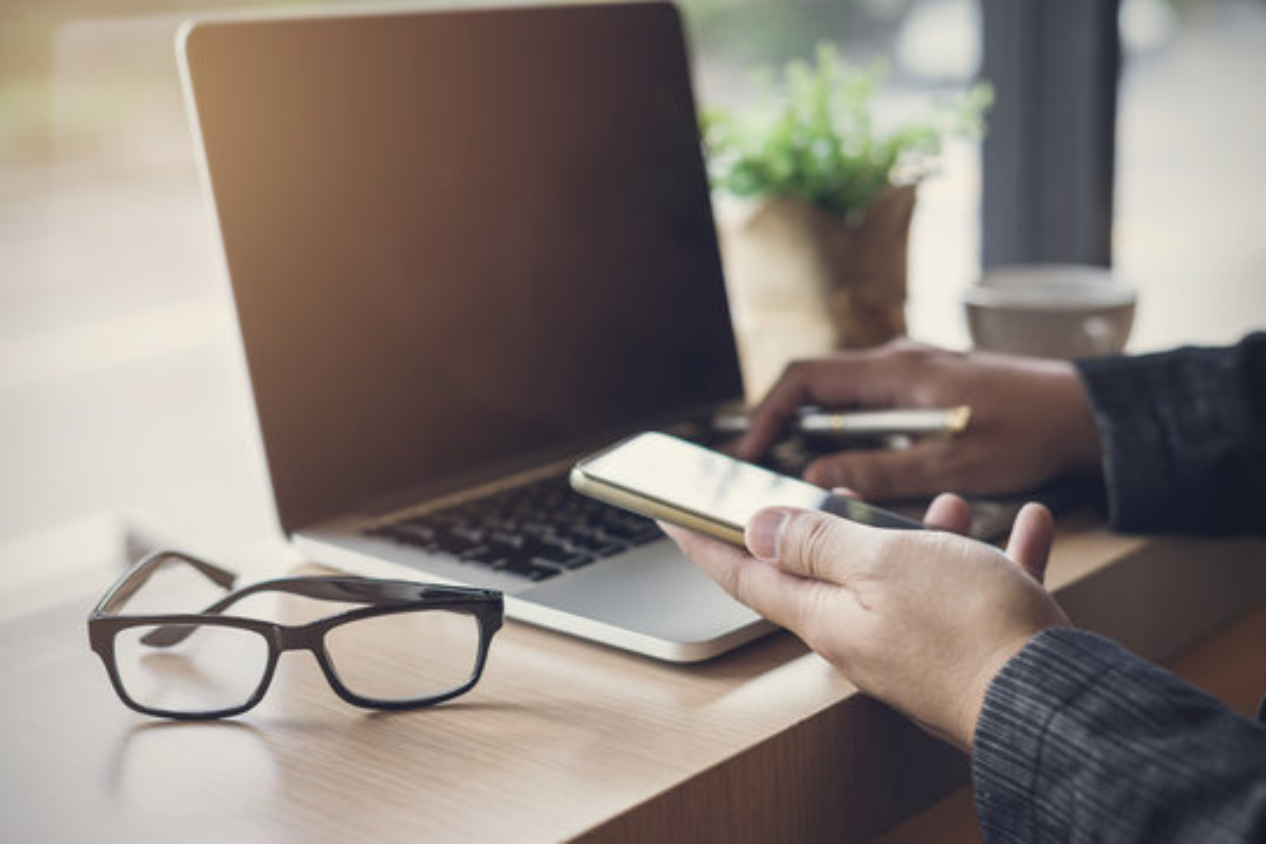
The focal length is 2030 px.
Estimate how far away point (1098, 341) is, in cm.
100.4
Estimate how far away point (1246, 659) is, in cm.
83.0
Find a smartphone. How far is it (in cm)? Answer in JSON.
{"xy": [706, 488], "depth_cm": 72.1}
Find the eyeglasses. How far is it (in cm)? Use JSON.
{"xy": [247, 650], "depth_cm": 73.1}
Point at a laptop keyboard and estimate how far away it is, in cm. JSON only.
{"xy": [526, 531], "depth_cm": 79.5}
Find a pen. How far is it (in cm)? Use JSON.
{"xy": [863, 423], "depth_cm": 86.8}
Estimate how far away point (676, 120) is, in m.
0.982
